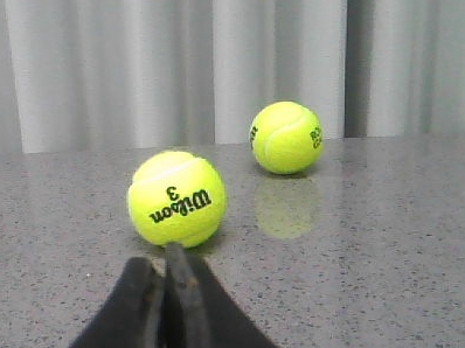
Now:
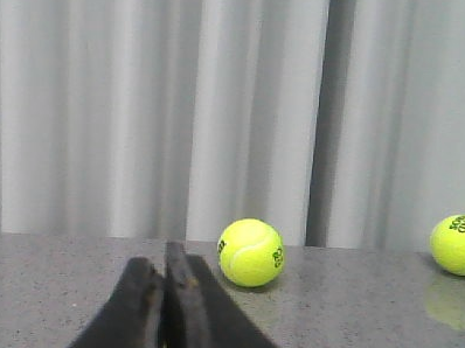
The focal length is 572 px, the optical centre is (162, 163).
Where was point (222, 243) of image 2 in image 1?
[254, 129]
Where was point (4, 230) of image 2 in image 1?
[24, 150]
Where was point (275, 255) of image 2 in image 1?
[312, 134]
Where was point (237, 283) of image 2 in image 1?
[273, 170]
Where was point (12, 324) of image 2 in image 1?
[37, 222]
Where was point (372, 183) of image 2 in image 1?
[412, 63]
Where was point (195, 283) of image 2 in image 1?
on the gripper
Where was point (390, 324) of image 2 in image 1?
[446, 191]
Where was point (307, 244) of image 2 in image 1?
[346, 138]
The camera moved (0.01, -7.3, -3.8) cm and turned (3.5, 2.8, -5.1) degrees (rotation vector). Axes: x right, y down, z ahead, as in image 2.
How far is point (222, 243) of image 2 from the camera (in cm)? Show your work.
Match in image 1: (254, 129)
Lens distortion: small
With the camera's turn undone = (254, 129) rotated by (-3.5, -2.8, 5.1) degrees = (227, 171)
Disparity in y = 171 - 243 = -72 px
Pixels from centre = 171 - 163 = 8 px
Depth = (focal length * move down - pixels from centre * move ahead) / disparity = (572 * (-7.3) - 8 * (-3.8)) / (-72) = (-4175.6 - (-30.4)) / (-72) = -4145.2 / (-72) = 57.6 cm
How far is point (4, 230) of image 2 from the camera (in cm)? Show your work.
Match in image 1: (24, 150)
Lens distortion: small
With the camera's turn undone = (24, 150) rotated by (-3.5, -2.8, 5.1) degrees = (-6, 171)
Disparity in y = 171 - 230 = -59 px
Pixels from centre = 171 - 163 = 8 px
Depth = (focal length * move down - pixels from centre * move ahead) / disparity = (572 * (-7.3) - 8 * (-3.8)) / (-59) = (-4175.6 - (-30.4)) / (-59) = -4145.2 / (-59) = 70.3 cm
